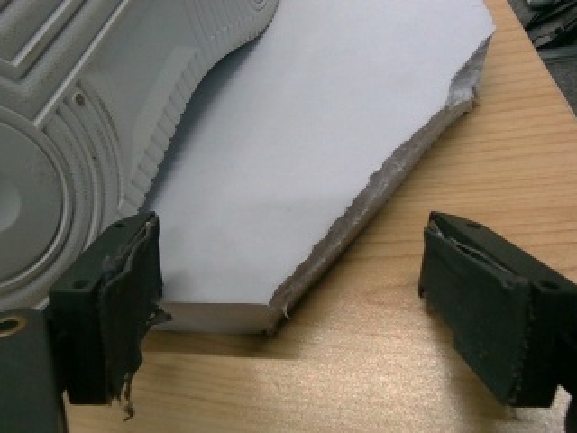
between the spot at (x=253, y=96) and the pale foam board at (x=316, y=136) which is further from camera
spot at (x=253, y=96)
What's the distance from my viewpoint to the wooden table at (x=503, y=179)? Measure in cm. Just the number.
13
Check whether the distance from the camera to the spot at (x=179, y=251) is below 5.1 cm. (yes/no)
no
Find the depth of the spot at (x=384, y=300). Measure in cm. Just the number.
11
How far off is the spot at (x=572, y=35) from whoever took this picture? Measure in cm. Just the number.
112
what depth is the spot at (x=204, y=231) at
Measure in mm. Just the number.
117
